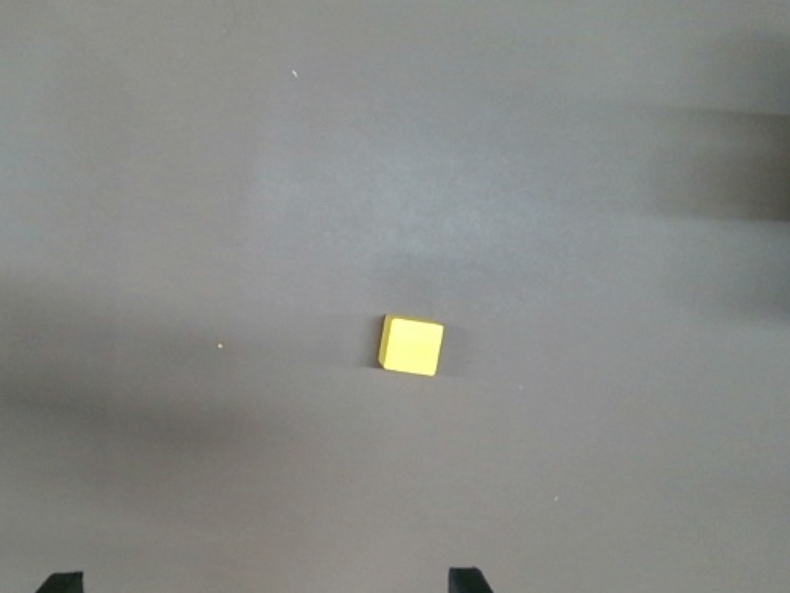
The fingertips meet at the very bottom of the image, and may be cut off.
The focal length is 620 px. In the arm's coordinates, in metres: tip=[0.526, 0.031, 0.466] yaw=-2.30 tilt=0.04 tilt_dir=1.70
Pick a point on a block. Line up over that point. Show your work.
Block: at (411, 345)
Where the gripper would land: (303, 349)
Offset right in the image ≈ 0.103 m
Offset up in the image ≈ 0.009 m
Image right, in the arm's axes = (cos(yaw), sin(yaw)) = (cos(-2.30), sin(-2.30)) = (-0.666, -0.746)
Image up, in the arm's axes = (-sin(yaw), cos(yaw)) = (0.746, -0.666)
Move = offset right × image right + offset up × image up = 0.103 × (-0.666, -0.746) + 0.009 × (0.746, -0.666) = (-0.062, -0.083) m
Target = tip + move = (0.526, 0.031) + (-0.062, -0.083) = (0.464, -0.052) m
Distance to move = √((-0.062)² + (-0.083)²) = 0.104 m
Lined up to begin with (within 0.02 m)? 0.104 ≥ 0.02, so no
